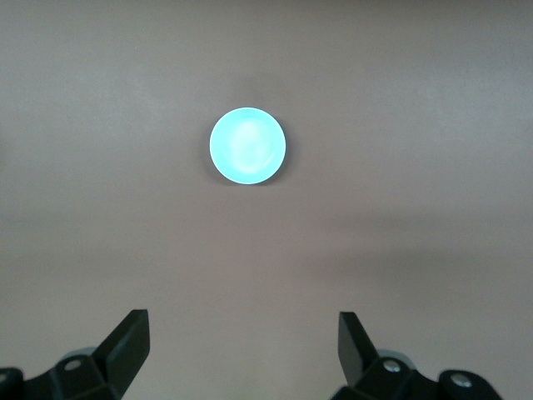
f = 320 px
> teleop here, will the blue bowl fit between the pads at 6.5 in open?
Yes.
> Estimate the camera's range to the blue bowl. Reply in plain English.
Along the camera's viewing axis, the blue bowl is 21.5 in out.
